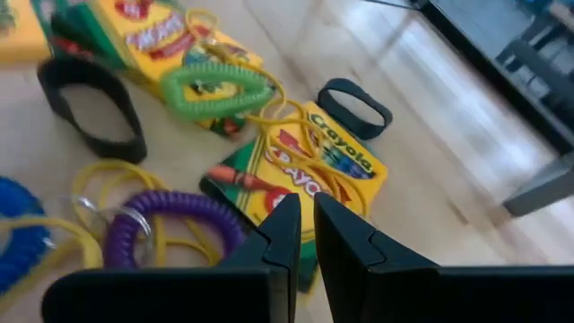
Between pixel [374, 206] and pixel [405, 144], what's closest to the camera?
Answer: pixel [374, 206]
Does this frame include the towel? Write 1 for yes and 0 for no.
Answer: 0
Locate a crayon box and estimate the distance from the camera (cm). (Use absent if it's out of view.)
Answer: [289, 165], 15.7 centimetres
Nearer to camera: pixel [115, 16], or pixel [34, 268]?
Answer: pixel [34, 268]
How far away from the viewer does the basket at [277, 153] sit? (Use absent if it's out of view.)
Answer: absent
